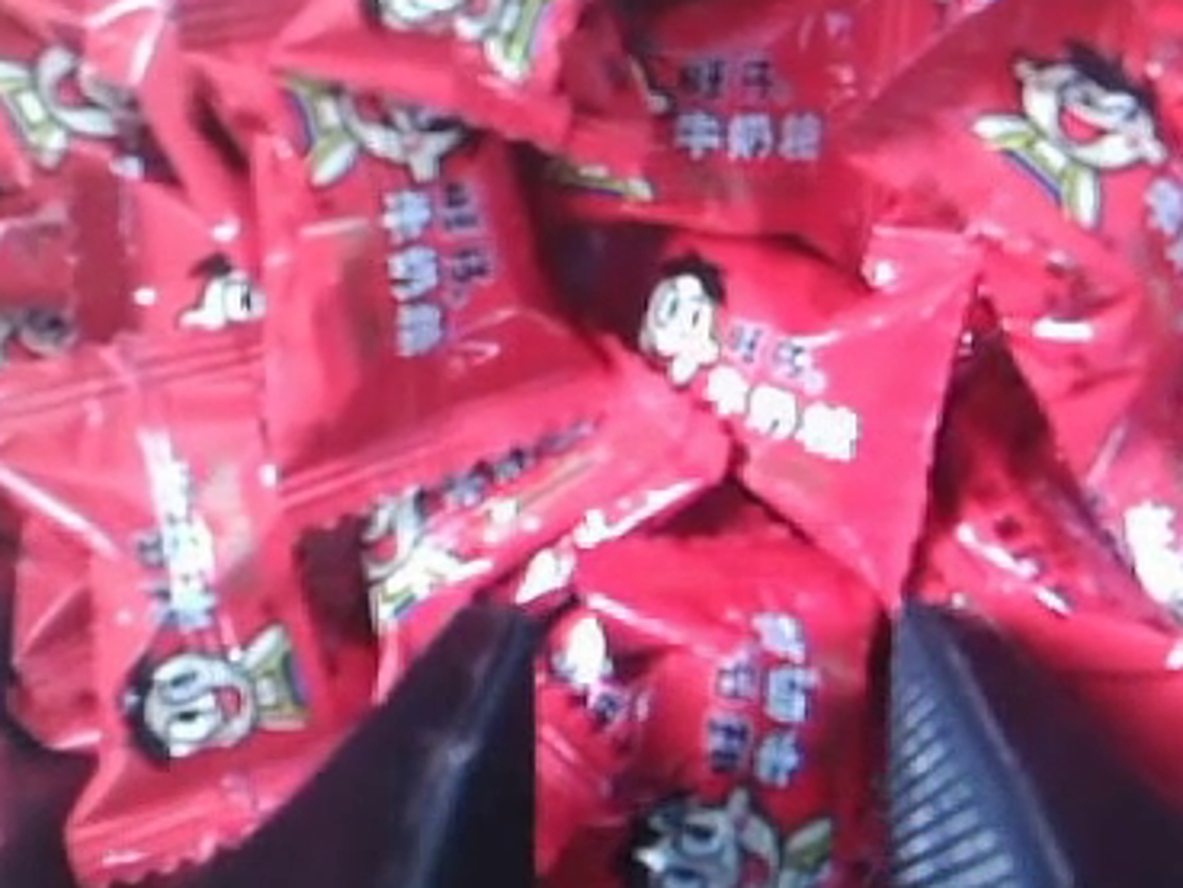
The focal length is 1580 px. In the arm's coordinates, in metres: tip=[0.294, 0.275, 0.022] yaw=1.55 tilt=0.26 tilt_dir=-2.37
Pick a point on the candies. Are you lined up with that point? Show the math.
Candies: at (722, 825)
Going straight down, the gripper lands at: (717, 714)
Offset right in the picture ≈ 0.001 m
Offset up in the picture ≈ -0.009 m
Picture right, in the arm's axes = (cos(yaw), sin(yaw)) = (cos(1.55), sin(1.55)) = (0.021, 1.000)
Picture up, in the arm's axes = (-sin(yaw), cos(yaw)) = (-1.000, 0.021)
Move = offset right × picture right + offset up × picture up = 0.001 × (0.021, 1.000) + (-0.009) × (-1.000, 0.021) = (0.009, 0.001) m
Goal = tip + move = (0.294, 0.275) + (0.009, 0.001) = (0.303, 0.276) m
Length of the move = √(0.009² + 0.001²) = 0.009 m
Lined up (within 0.02 m)? 0.009 < 0.02, so yes
